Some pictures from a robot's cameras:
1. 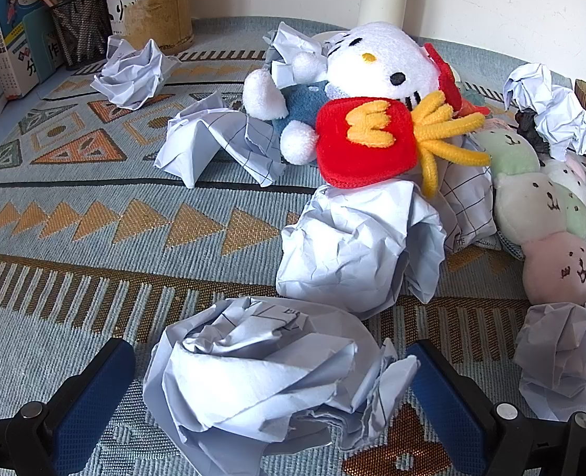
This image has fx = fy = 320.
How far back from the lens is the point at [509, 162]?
approx. 15.2 cm

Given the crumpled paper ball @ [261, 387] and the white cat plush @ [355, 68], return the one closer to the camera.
the crumpled paper ball

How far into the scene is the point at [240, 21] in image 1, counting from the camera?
approx. 34.0 cm

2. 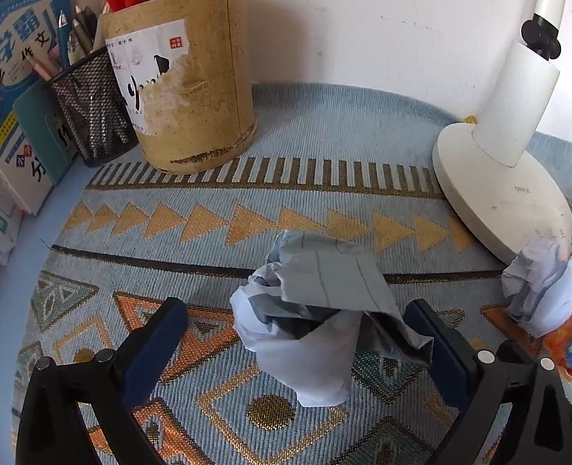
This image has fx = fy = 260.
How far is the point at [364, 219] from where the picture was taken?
approx. 13.9 cm

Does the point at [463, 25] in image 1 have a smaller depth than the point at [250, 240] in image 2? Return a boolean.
false

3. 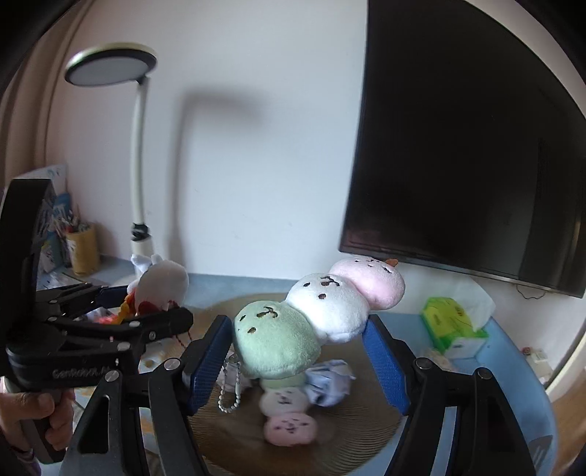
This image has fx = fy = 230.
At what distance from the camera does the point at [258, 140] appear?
approx. 36.5 cm

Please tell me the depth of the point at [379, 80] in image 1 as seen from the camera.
approx. 11.6 cm

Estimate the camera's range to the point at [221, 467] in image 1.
approx. 7.2 cm

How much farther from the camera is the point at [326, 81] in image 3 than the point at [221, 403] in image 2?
22.7 cm

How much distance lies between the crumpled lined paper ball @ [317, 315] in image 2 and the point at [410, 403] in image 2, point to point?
approx. 6.5 cm

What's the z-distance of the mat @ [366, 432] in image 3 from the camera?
approx. 21.7 cm

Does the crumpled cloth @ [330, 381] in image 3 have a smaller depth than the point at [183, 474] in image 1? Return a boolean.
false

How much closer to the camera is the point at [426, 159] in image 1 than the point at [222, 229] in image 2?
3.3 cm

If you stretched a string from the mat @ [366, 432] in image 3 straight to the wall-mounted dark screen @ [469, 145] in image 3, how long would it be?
approx. 43.9 cm

